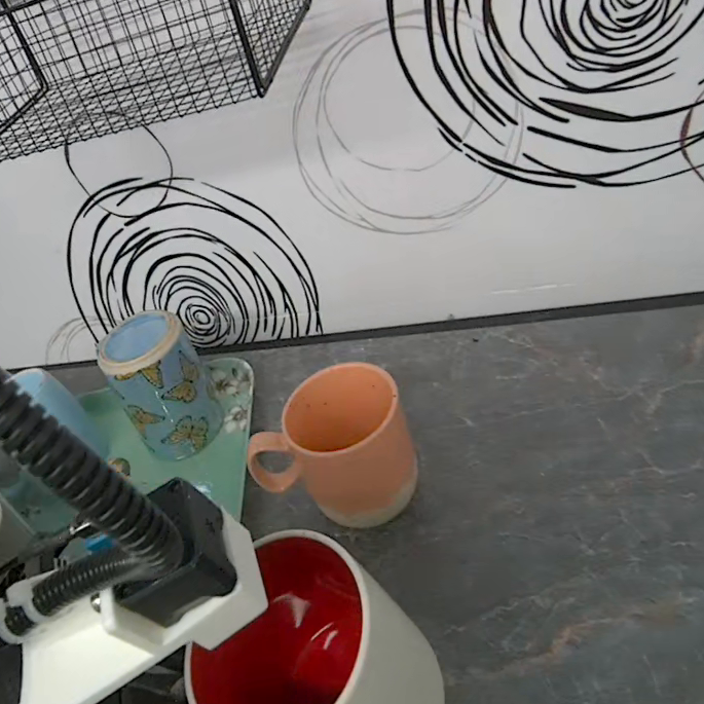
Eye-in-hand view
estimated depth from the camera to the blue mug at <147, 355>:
608 mm
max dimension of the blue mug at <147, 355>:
134 mm
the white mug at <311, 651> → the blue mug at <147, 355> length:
331 mm
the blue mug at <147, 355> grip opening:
82 mm
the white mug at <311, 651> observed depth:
330 mm
